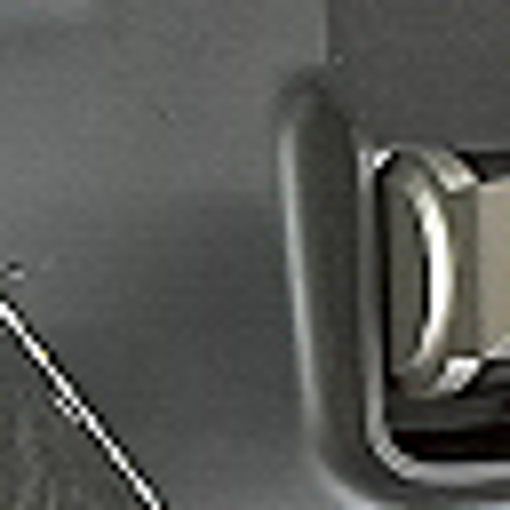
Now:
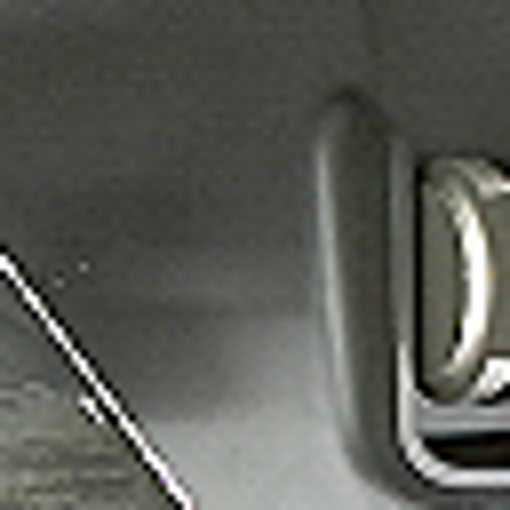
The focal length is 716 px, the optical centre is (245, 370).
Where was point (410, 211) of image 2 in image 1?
[374, 204]
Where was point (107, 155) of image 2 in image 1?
[68, 150]
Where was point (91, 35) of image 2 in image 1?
[50, 28]
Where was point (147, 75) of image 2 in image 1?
[108, 68]
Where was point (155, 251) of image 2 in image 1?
[117, 246]
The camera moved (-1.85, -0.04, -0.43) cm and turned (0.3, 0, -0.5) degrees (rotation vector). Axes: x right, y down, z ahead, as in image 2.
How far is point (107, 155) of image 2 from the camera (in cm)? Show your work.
In image 1: (68, 150)
Lens distortion: small
Corrected for the turn = (68, 150) rotated by (-0.3, 0, 0.5) degrees = (70, 153)
Shift in x = 70 - 107 = -37 px
Pixels from centre = 70 - 245 = -175 px
Depth = (focal length · move right - pixels from centre · move ahead) / shift = (716 · (-1.85) - (-175) · (-0.43)) / (-37) = (-1324.6 - 75.25) / (-37) = -1399.85 / (-37) = 37.8 cm
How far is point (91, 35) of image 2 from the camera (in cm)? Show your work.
In image 1: (50, 28)
Lens distortion: small
Corrected for the turn = (50, 28) rotated by (-0.3, 0, 0.5) degrees = (53, 31)
Shift in x = 53 - 91 = -38 px
Pixels from centre = 53 - 245 = -192 px
Depth = (focal length · move right - pixels from centre · move ahead) / shift = (716 · (-1.85) - (-192) · (-0.43)) / (-38) = (-1324.6 - 82.56) / (-38) = -1407.16 / (-38) = 37.0 cm
